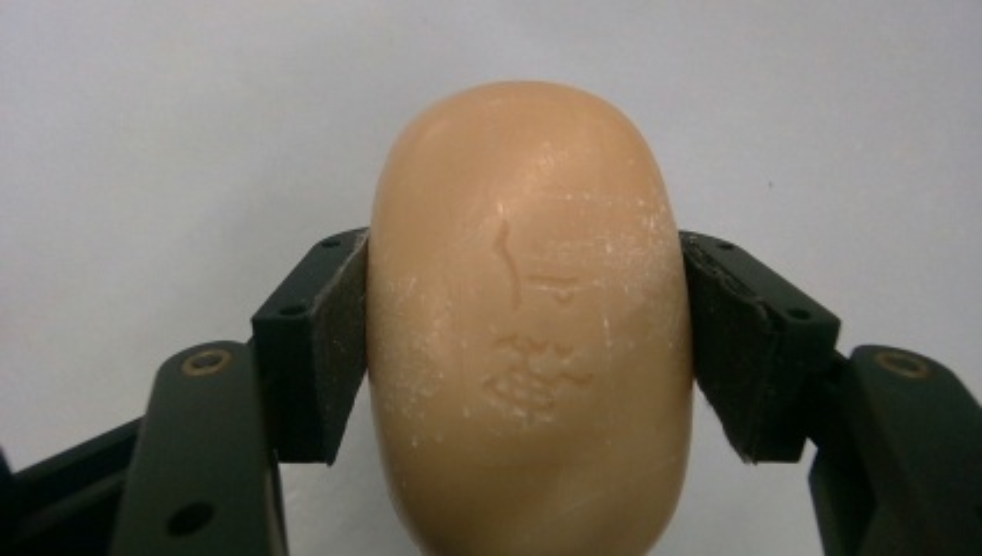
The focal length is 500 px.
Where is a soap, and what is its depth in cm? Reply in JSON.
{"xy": [529, 346], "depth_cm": 7.8}
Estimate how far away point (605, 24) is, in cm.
19.2
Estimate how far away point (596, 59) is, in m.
0.189
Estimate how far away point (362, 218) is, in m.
0.171
